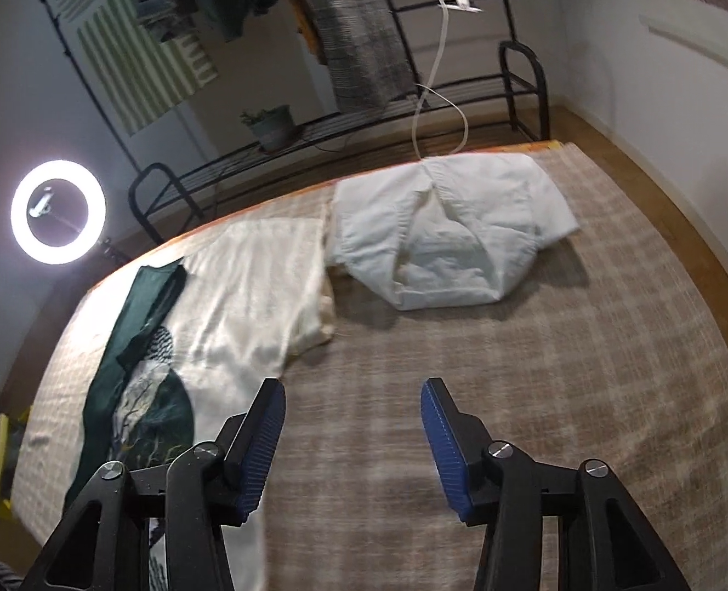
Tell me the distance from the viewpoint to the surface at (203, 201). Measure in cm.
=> 144.6
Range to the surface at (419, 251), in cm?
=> 30.2
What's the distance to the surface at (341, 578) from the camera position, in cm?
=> 16.2
